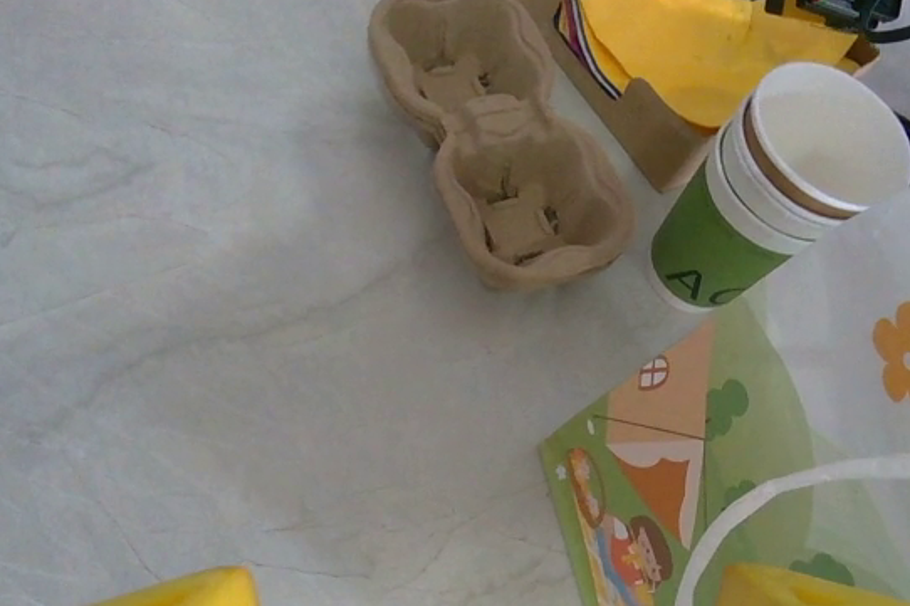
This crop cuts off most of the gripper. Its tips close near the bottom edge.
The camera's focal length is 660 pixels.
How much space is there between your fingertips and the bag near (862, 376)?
12.4 cm

